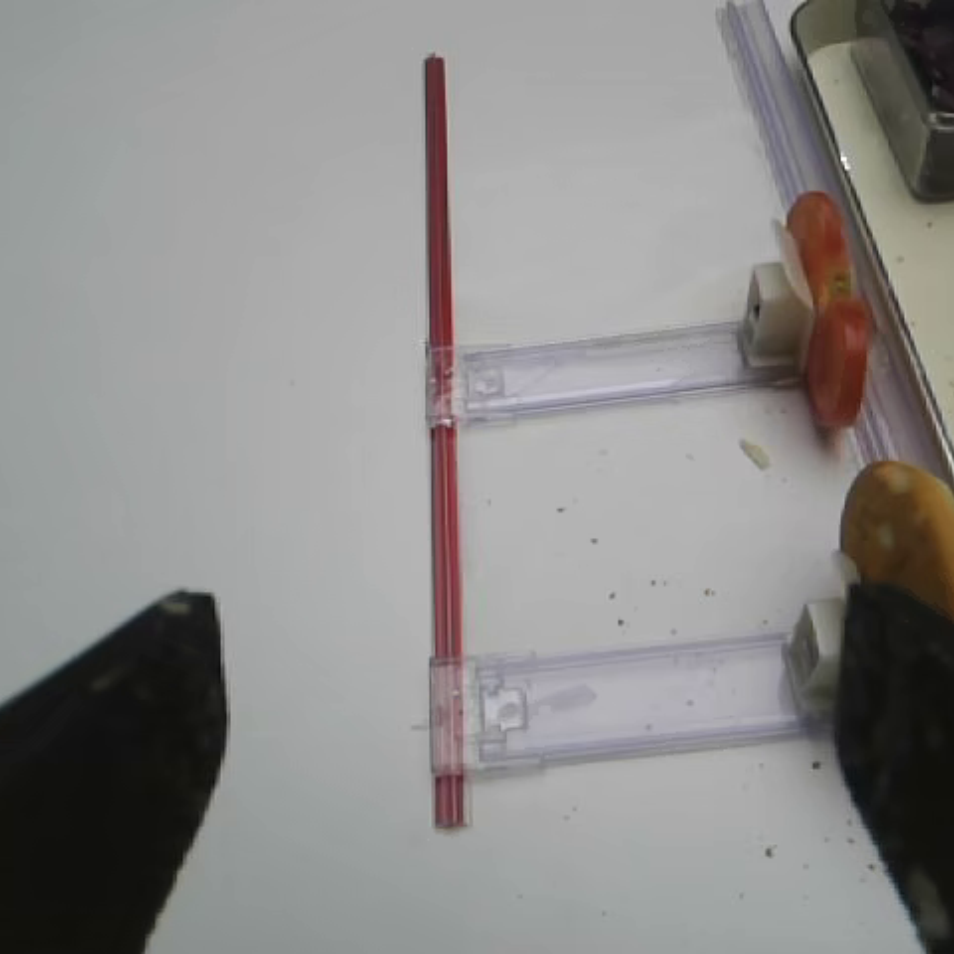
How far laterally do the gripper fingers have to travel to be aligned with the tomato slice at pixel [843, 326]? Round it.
right 11cm

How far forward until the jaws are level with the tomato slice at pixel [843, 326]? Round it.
22cm

